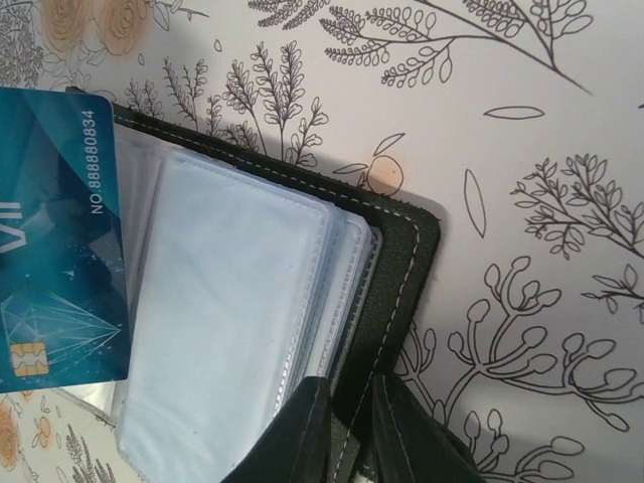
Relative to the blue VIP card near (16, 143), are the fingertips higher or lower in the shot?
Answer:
Lower
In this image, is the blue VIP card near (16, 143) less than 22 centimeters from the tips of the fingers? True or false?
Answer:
True
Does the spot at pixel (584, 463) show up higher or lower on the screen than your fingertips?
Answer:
Lower
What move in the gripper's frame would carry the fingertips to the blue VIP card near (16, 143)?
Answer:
Left: 8.6 centimeters, up: 4.9 centimeters, forward: 3.4 centimeters
